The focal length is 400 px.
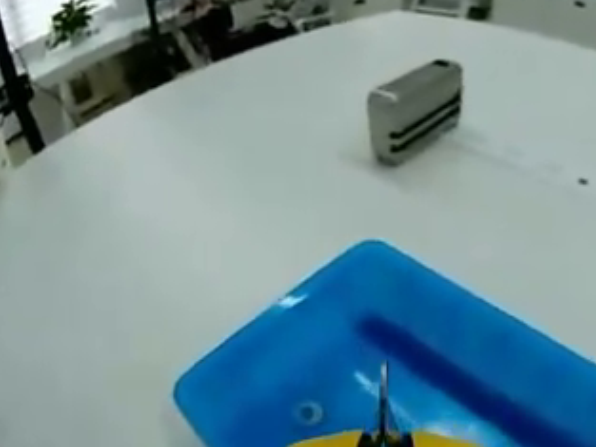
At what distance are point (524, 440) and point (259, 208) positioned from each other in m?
0.252

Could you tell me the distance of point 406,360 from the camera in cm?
19.3

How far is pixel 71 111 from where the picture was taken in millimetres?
1693

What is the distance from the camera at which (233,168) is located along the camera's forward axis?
38.8 centimetres

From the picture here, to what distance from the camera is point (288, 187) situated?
1.134ft

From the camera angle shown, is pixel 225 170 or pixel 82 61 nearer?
pixel 225 170

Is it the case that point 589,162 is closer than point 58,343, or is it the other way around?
point 58,343

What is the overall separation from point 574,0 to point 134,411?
2.579m

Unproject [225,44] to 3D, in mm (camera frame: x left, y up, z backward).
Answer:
(467, 1049, -2215)

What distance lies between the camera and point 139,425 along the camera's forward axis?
0.193 meters

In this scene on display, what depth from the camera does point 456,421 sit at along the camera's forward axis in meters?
0.162

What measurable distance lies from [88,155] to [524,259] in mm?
538

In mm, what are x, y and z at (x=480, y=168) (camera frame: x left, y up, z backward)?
(-156, 49, -322)

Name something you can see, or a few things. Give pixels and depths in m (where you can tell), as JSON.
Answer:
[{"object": "tweezers", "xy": [381, 406]}, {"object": "blue container", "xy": [528, 398], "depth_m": 0.146}]

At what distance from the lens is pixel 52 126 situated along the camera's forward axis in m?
1.686

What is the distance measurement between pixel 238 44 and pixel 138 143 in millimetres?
1951

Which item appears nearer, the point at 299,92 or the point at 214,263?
the point at 214,263

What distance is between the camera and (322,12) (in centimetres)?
213.5
